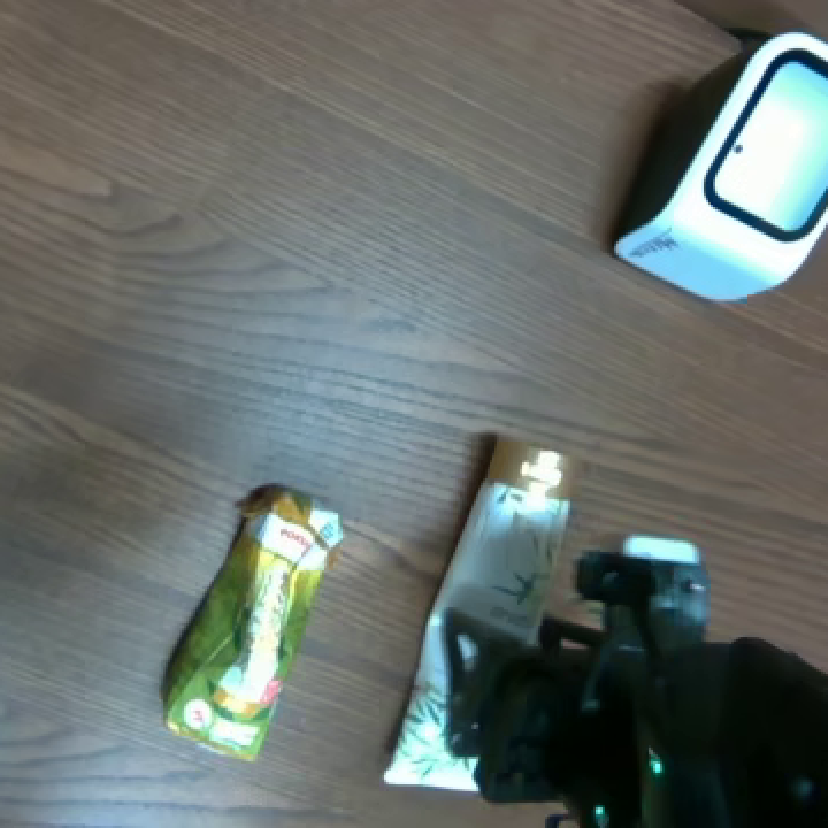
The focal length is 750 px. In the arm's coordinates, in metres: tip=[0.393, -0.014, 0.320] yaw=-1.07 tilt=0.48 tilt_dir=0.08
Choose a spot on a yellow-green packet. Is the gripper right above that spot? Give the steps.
Yellow-green packet: at (242, 640)
Going straight down, the gripper lands at: (184, 466)
Gap right in the image ≈ 0.027 m
Gap up in the image ≈ -0.084 m
Image right, in the arm's axes = (cos(yaw), sin(yaw)) = (cos(-1.07), sin(-1.07)) = (0.480, -0.877)
Image up, in the arm's axes = (-sin(yaw), cos(yaw)) = (0.877, 0.480)
Move = gap right · image right + gap up · image up = 0.027 · (0.480, -0.877) + (-0.084) · (0.877, 0.480) = (-0.061, -0.064) m
Target = tip + move = (0.393, -0.014) + (-0.061, -0.064) = (0.332, -0.078) m
Length of the move = √((-0.061)² + (-0.064)²) = 0.088 m
Lined up (within 0.02 m)? 0.088 ≥ 0.02, so no
